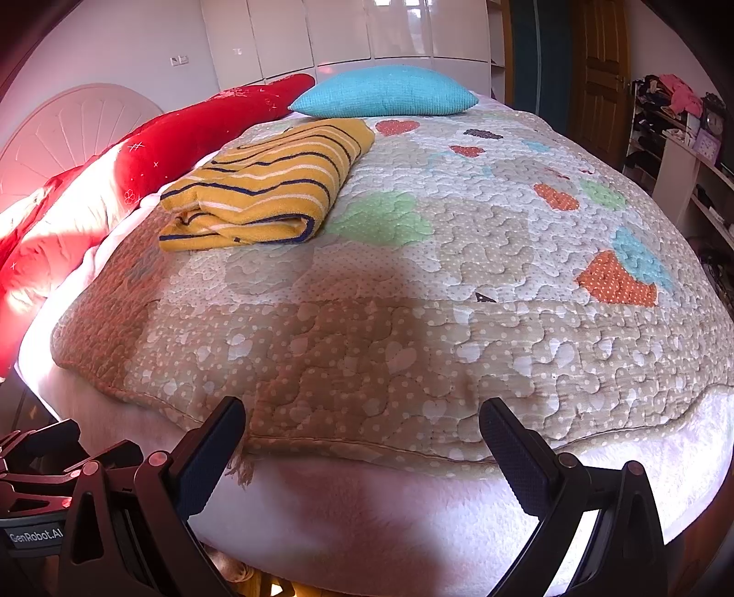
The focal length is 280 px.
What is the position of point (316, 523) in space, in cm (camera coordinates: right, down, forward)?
(-2.1, 9.5, 10.3)

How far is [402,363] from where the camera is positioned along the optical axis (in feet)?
0.481

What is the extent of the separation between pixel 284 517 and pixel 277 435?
43 mm

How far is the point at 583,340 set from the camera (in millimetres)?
135

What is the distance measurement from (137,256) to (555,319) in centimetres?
46.0

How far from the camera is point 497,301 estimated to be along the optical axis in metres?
0.165

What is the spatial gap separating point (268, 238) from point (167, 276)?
0.125 m

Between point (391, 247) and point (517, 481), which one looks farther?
point (391, 247)

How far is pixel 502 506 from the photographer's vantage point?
0.094 m

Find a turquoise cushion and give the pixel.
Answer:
[386,92]

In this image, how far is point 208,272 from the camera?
22.7 centimetres

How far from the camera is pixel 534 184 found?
267 mm

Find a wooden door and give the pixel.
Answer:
(597, 69)

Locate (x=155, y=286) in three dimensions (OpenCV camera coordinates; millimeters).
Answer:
(-211, -30, 230)

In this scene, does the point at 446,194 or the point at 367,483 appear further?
the point at 446,194

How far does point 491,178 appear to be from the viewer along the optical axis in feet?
0.928

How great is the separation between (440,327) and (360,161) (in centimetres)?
29.0

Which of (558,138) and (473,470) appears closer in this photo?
(473,470)

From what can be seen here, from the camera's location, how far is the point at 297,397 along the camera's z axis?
0.139m

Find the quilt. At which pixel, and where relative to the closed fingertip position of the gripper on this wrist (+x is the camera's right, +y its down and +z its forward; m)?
[459,276], offset (0.065, -0.064, 0.054)
